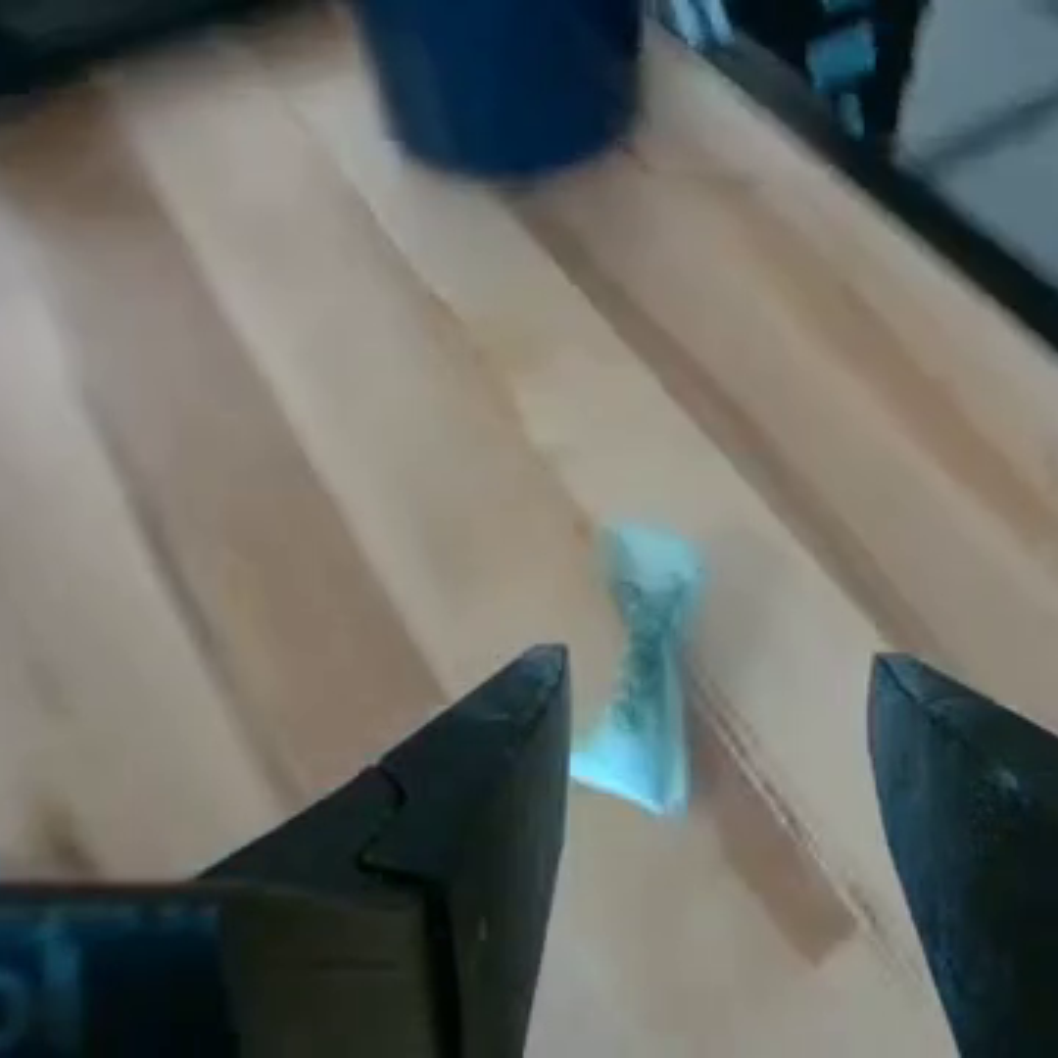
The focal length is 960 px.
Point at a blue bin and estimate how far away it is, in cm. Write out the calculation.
Location: (506, 72)
Edges: (380, 89), (636, 89)
Apparent size = 636 - 380 = 256 px
Physical size ≈ 8.2 cm
Depth = focal length · physical size / apparent size = 960 · 8.2 / 256 = 30.7 cm
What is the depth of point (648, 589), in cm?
21.2
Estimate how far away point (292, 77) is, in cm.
35.5
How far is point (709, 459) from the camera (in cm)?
24.9
